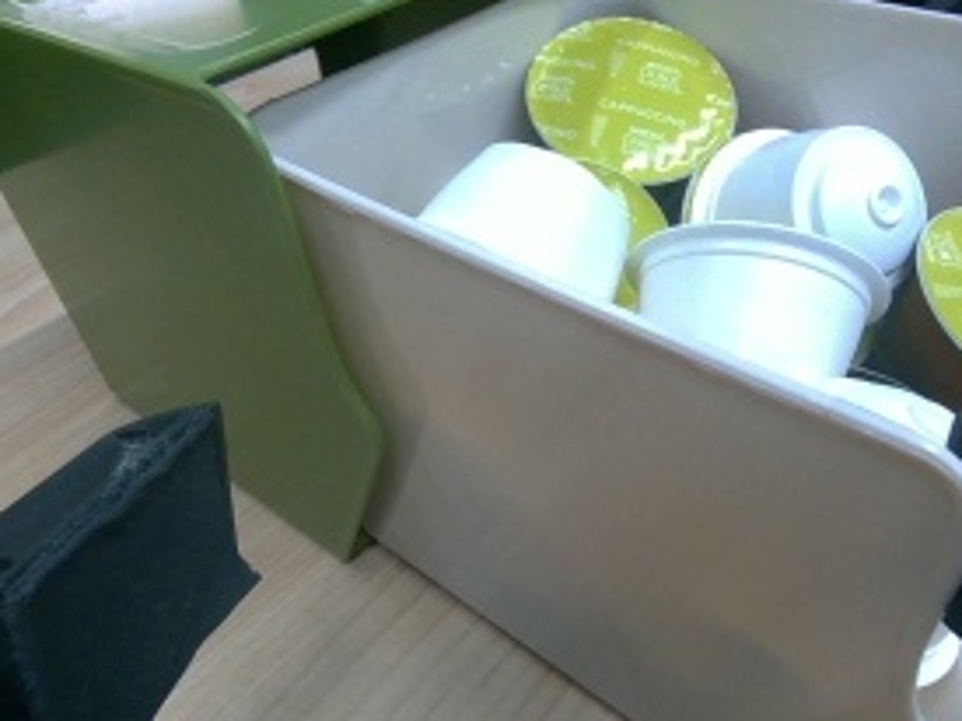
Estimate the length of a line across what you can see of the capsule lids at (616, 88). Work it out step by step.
True size ≈ 5.3 cm
Edges: (537, 55), (730, 138)
Size in the image = √((730 − 537)² + (138 − 55)²) = 210 px
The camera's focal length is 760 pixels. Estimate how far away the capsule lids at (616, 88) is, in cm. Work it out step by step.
Depth = focal length × true size ÷ size in the image = 760 × 5.3 ÷ 210 = 19.2 cm
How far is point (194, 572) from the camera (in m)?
0.08
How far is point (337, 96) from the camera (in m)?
0.15
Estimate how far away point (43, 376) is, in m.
0.27
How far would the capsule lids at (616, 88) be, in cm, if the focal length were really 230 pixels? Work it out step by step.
Depth = focal length × true size ÷ size in the image = 230 × 5.3 ÷ 210 = 5.8 cm
